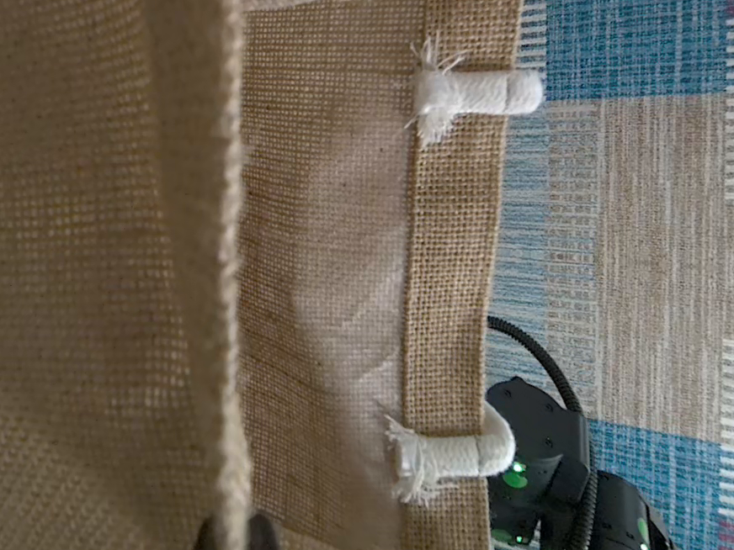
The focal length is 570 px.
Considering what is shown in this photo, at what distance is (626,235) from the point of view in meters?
0.82

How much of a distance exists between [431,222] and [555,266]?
0.66 meters

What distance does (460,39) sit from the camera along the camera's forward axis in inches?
8.01

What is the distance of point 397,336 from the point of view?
0.24 metres

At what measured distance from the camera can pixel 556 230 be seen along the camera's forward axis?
0.84 metres

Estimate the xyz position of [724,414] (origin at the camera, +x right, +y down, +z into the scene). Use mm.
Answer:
(421, 147, 825)

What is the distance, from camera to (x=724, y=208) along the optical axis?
78.7cm

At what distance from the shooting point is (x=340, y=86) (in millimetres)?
219

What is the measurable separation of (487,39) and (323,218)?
3.45 inches

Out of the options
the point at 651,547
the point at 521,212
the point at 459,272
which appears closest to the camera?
the point at 459,272

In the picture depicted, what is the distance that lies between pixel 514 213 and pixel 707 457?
354 millimetres

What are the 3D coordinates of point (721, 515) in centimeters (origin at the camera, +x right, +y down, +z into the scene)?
(41.8, 26.3, 84.6)

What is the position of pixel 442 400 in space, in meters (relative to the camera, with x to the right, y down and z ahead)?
(0.027, 0.046, 0.250)

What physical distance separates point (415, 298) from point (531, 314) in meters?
0.67

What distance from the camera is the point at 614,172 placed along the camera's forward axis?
2.655 ft

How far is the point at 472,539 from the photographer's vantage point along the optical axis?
250 millimetres

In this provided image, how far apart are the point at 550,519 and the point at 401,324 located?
0.25m

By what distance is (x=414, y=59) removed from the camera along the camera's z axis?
0.21 metres

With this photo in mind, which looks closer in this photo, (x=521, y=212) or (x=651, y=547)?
(x=651, y=547)

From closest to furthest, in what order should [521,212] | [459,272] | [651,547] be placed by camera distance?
[459,272] < [651,547] < [521,212]

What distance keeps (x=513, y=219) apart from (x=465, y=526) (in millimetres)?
646
